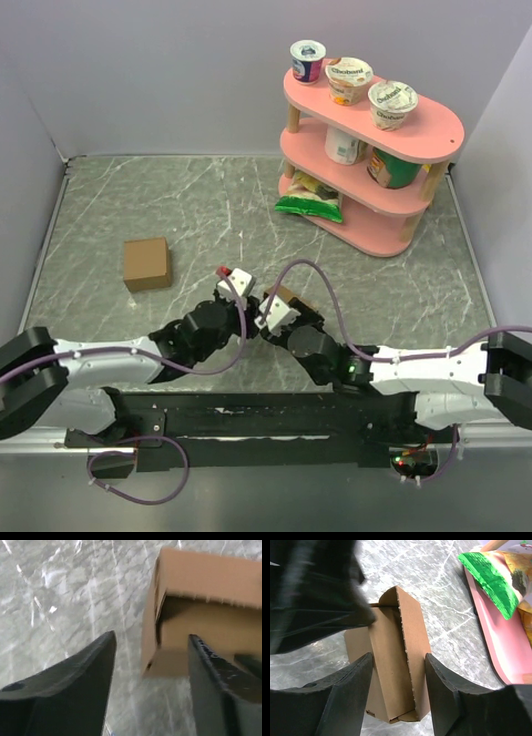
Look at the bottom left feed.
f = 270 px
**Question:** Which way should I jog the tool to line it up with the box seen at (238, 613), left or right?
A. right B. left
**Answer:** A

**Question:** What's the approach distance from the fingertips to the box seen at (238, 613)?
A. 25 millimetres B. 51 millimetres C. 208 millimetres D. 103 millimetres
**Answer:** A

